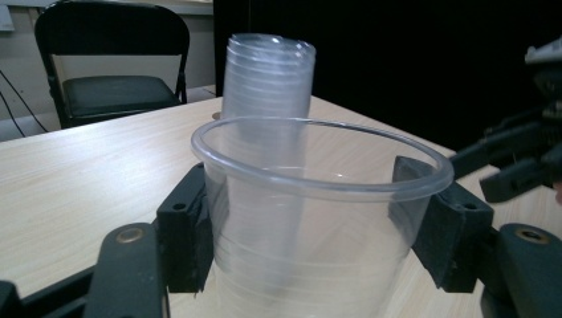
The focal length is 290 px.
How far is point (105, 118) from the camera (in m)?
1.00
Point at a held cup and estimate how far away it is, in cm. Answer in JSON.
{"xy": [308, 237], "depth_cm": 6.2}
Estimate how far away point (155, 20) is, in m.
0.91
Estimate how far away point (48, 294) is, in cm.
5.9
